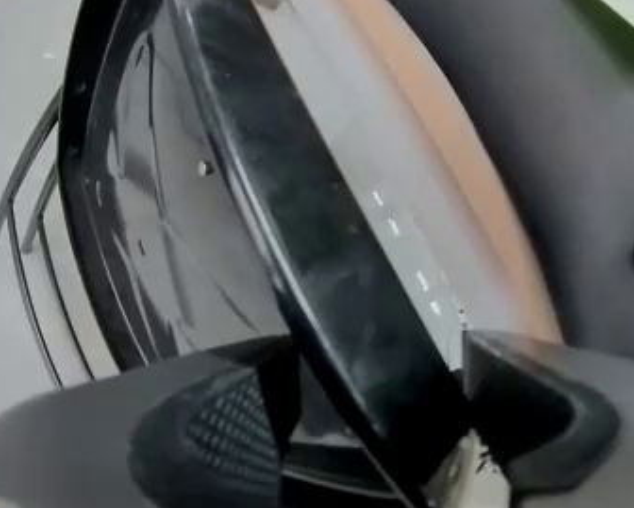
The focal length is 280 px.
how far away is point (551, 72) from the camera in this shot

Roughly 9.5 centimeters from the viewpoint.

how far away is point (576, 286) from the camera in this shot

Roughly 11.9 centimeters from the viewpoint.

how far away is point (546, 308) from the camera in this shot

Roughly 13.2 centimeters from the viewpoint.

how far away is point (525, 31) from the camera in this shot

Roughly 9.5 centimeters from the viewpoint.

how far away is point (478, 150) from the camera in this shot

Roughly 13.2 centimeters from the viewpoint.

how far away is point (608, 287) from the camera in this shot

Roughly 10.7 centimeters from the viewpoint.

